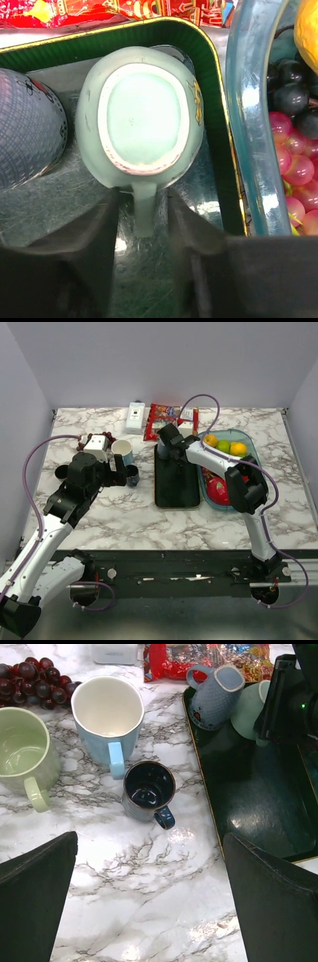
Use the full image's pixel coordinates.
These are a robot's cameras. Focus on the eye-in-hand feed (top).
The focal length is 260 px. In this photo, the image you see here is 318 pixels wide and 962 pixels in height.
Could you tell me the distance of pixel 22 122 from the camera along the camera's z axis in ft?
0.36

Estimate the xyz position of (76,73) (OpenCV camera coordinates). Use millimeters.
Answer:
(-56, -57, 172)

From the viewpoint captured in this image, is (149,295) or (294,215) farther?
(149,295)

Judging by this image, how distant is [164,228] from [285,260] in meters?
0.16

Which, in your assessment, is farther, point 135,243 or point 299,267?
point 135,243

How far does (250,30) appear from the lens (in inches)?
4.08

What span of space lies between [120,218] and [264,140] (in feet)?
0.39

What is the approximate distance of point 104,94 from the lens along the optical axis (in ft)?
0.37

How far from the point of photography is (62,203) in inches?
7.17

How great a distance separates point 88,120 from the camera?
0.397 ft

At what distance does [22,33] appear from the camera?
0.536 ft

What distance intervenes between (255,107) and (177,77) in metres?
0.04

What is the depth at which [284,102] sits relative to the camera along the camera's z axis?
145 mm

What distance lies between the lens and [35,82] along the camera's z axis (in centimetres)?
14.3

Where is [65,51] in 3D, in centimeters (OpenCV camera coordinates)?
(-5.8, -6.7, 16.0)

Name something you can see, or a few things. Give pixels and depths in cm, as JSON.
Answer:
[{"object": "base-up pale mint ceramic mug", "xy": [145, 119], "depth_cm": 11.5}]

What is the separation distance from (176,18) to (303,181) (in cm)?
12.0

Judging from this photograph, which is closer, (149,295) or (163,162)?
(163,162)
